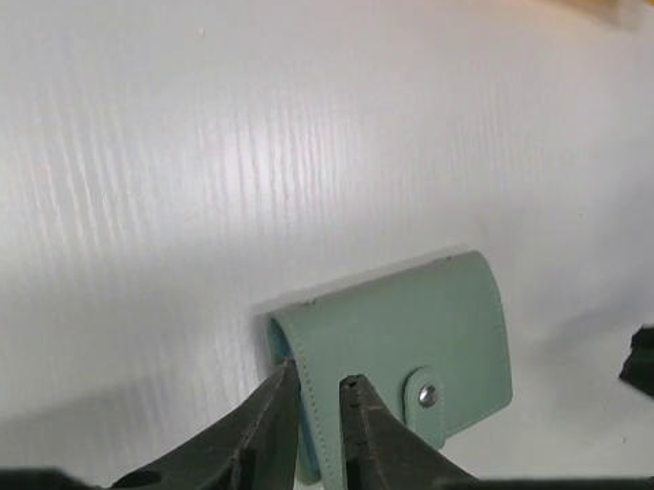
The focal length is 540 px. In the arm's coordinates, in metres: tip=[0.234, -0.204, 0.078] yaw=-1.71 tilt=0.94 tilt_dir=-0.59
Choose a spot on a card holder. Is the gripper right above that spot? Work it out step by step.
Card holder: pixel (423, 331)
Spot straight below the gripper: (240, 359)
Offset right in the picture ≈ 0.072 m
Offset up in the picture ≈ 0.009 m
Picture right, in the arm's axes = (cos(yaw), sin(yaw)) = (cos(-1.71), sin(-1.71)) = (-0.139, -0.990)
Picture up, in the arm's axes = (-sin(yaw), cos(yaw)) = (0.990, -0.139)
Move = offset right × picture right + offset up × picture up = 0.072 × (-0.139, -0.990) + 0.009 × (0.990, -0.139) = (-0.001, -0.073) m
Goal = tip + move = (0.234, -0.204) + (-0.001, -0.073) = (0.233, -0.277) m
Length of the move = √((-0.001)² + (-0.073)²) = 0.073 m
Lined up (within 0.02 m)? 0.073 ≥ 0.02, so no
